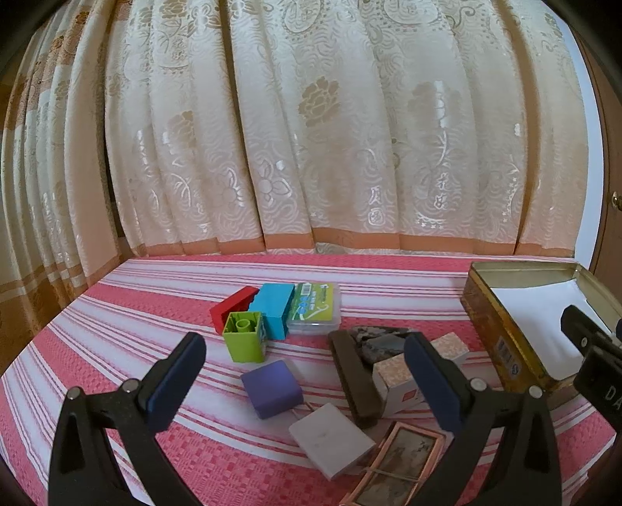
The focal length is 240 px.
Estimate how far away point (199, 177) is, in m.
0.392
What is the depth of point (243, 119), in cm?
31.0
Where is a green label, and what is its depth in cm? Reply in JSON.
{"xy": [311, 303], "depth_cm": 25.2}
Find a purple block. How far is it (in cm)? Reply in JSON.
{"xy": [273, 389], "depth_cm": 16.3}
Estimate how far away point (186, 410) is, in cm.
15.8
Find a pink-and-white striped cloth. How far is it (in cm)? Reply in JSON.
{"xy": [234, 457], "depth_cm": 12.4}
